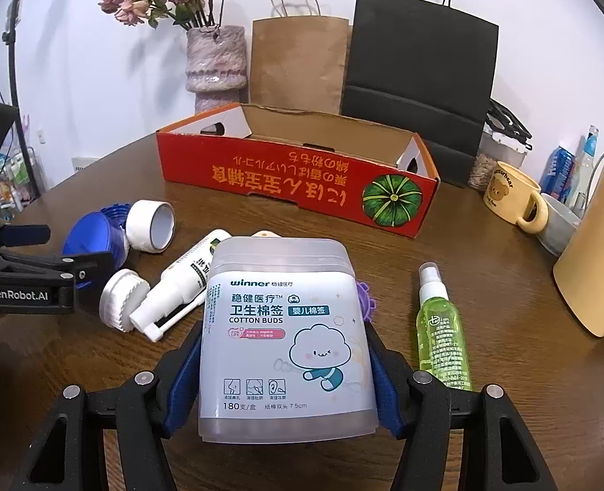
(1) Determine whether the red box at 296,178 is positioned at a distance of less than 200 mm from the camera. Answer in JSON.
Solution: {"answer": false}
(2) From this vantage point, how far off is the surface at 268,42 (mm)? Answer in JSON.
Solution: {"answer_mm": 423}
(3) Next: the surface at 140,242 or the table at 505,263, which is closer to the camera? Answer in JSON.
Solution: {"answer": "surface at 140,242"}
(4) Taking the surface at 320,338 as the reference, how far behind it is the surface at 257,106 in depth (mm)? Answer in JSON.
Solution: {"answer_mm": 354}
(5) For my depth test, please say which of the surface at 417,231 and the surface at 255,137 is the farther object. Answer in JSON.
Solution: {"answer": "surface at 255,137"}
